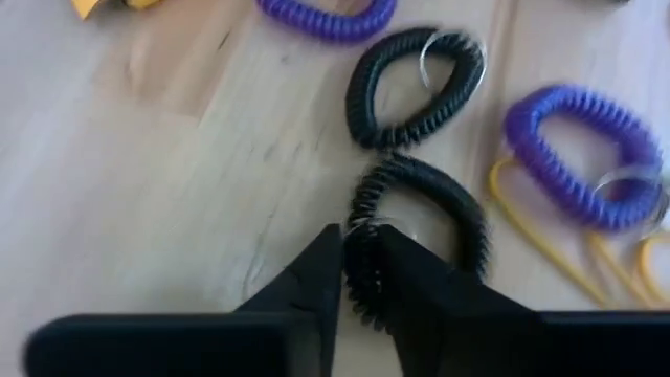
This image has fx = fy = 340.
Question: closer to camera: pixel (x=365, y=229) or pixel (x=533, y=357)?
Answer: pixel (x=533, y=357)

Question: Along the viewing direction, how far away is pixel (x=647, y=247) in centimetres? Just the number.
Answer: 11.2

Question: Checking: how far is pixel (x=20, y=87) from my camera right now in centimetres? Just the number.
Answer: 11.1

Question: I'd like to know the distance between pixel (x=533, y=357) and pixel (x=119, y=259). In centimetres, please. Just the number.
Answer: 10.7

